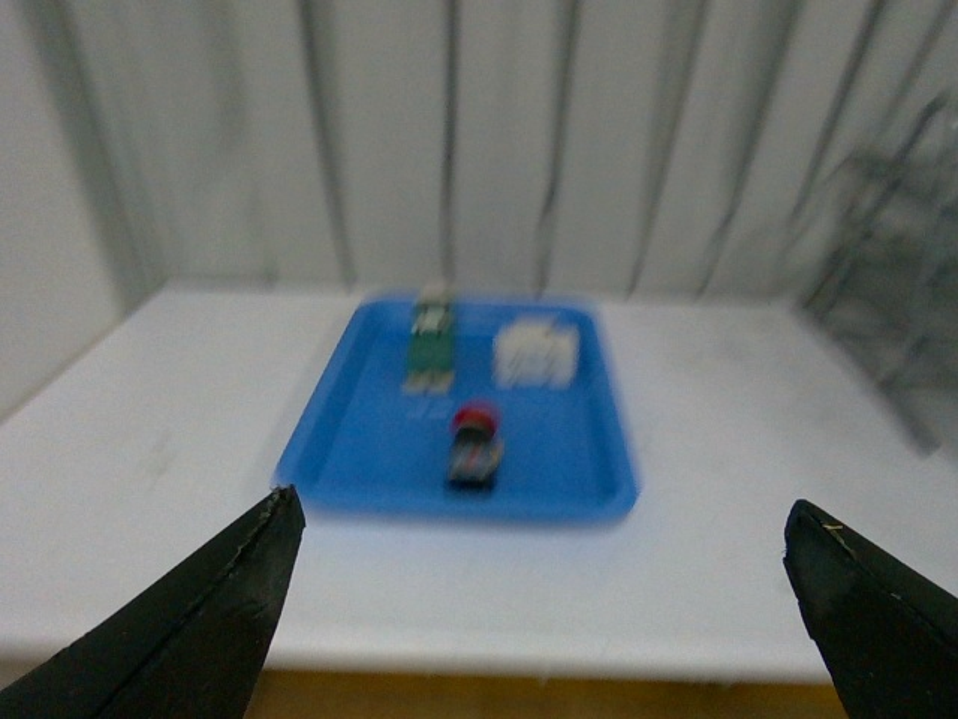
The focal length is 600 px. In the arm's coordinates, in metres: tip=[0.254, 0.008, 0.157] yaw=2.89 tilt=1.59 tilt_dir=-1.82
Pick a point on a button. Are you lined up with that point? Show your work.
Button: at (473, 444)
Where the gripper would land if lowered vertically: below the picture
Gap right in the picture ≈ -0.007 m
Gap up in the picture ≈ 0.292 m
Picture right, in the arm's axes = (cos(yaw), sin(yaw)) = (cos(2.89), sin(2.89)) = (-0.969, 0.249)
Picture up, in the arm's axes = (-sin(yaw), cos(yaw)) = (-0.249, -0.969)
Move = gap right · picture right + gap up · picture up = -0.007 · (-0.969, 0.249) + 0.292 · (-0.249, -0.969) = (-0.066, -0.285) m
Target = tip + move = (0.254, 0.008) + (-0.066, -0.285) = (0.188, -0.277) m
Distance to move = √((-0.066)² + (-0.285)²) = 0.293 m
Lined up (within 0.02 m)? 0.293 ≥ 0.02, so no
